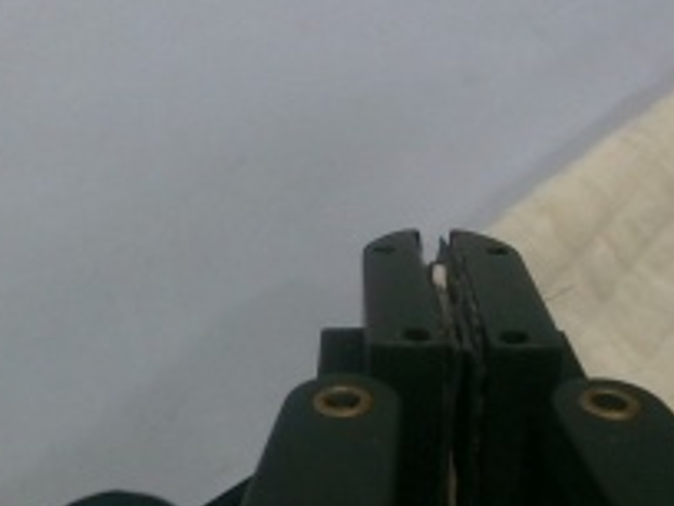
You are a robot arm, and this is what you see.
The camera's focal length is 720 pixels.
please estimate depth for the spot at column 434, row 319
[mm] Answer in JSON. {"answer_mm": 85}
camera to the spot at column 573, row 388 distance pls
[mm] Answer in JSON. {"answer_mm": 74}
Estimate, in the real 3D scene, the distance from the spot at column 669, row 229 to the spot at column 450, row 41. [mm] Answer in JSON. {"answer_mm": 64}
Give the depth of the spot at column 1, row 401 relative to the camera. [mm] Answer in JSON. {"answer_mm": 109}
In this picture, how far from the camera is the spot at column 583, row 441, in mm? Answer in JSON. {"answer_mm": 65}
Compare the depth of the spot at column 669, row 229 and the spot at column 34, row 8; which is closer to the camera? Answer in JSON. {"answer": "spot at column 669, row 229"}
